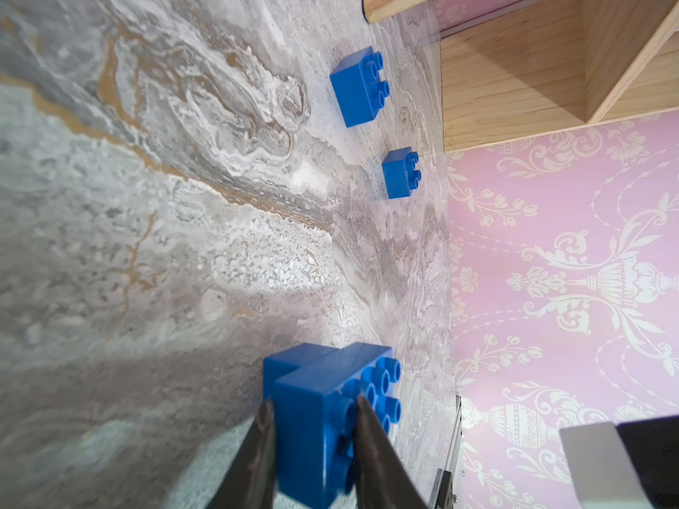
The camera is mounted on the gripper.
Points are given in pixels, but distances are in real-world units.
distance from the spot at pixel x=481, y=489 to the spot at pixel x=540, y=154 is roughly sixty-seven centimetres
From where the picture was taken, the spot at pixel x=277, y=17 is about thirteen centimetres away.
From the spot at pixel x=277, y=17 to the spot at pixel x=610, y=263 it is sixty-seven centimetres.
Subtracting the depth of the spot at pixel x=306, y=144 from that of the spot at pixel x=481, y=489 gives fifty-one centimetres.
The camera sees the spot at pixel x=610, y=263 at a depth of fifty-five centimetres.
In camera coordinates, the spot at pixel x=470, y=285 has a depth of sixty-five centimetres.
